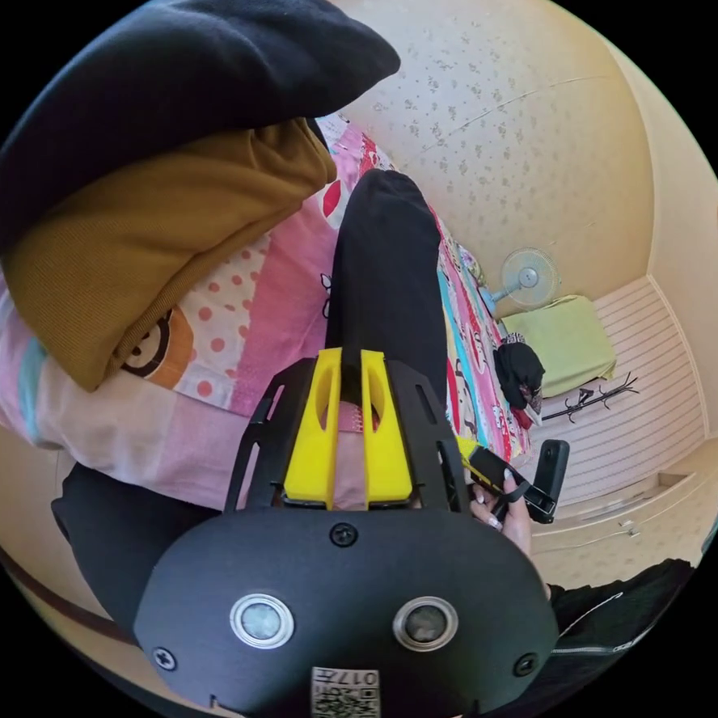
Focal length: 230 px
Say the depth of the surface at column 504, row 382. (in millimetres)
Answer:
1196 mm
Say the depth of the surface at column 298, row 208. (in millimetres)
Answer:
243 mm
Say the depth of the surface at column 309, row 235. (in millimetres)
Answer:
337 mm
Say the depth of the surface at column 349, row 203. (in millimetres)
Answer:
495 mm
Say the depth of the surface at column 187, row 431. (in millimetres)
Answer:
140 mm
Say the depth of the surface at column 524, row 416. (in millimetres)
Answer:
1348 mm
i need the depth for the surface at column 153, row 382
(in millimetres)
Answer:
126 mm
